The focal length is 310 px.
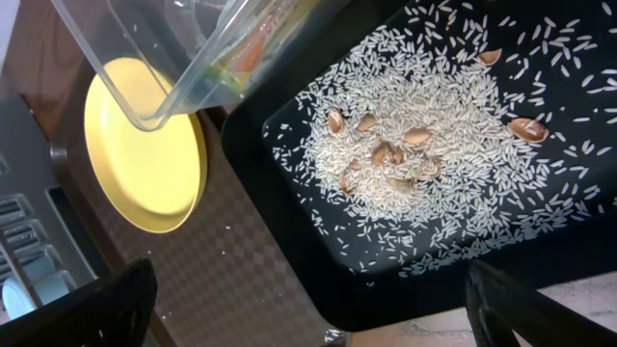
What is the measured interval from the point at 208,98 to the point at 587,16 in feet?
0.732

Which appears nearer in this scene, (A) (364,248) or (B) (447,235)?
(B) (447,235)

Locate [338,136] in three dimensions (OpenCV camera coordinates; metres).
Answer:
(0.025, -0.027, 0.236)

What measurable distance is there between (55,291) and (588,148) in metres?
0.541

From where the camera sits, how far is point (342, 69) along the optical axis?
0.732ft

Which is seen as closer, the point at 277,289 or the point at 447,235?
the point at 447,235

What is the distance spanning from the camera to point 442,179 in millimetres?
208

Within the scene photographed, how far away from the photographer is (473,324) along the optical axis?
0.297ft

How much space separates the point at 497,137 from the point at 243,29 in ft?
0.550

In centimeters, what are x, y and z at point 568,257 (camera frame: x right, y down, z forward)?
(14.8, 4.8, 17.5)

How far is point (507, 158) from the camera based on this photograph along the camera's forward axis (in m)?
0.187

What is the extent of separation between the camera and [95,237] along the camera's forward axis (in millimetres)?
436

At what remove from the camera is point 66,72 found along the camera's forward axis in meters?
0.393

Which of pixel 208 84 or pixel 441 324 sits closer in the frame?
pixel 208 84

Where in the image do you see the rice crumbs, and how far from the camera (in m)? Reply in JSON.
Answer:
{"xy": [415, 164], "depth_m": 0.213}

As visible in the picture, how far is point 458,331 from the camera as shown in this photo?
230 mm

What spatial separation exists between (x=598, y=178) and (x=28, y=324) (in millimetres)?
242

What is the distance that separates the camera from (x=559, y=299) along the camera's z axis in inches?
7.62
